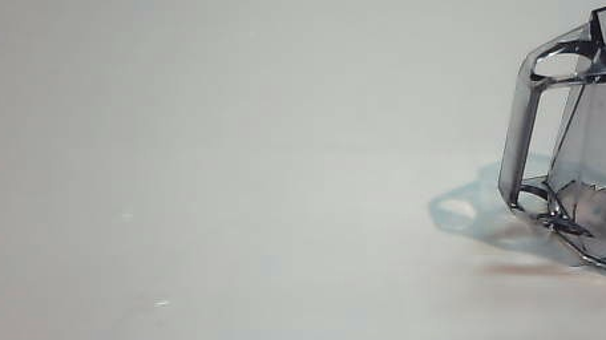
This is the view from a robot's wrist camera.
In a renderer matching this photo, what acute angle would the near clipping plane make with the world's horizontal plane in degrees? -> approximately 50°
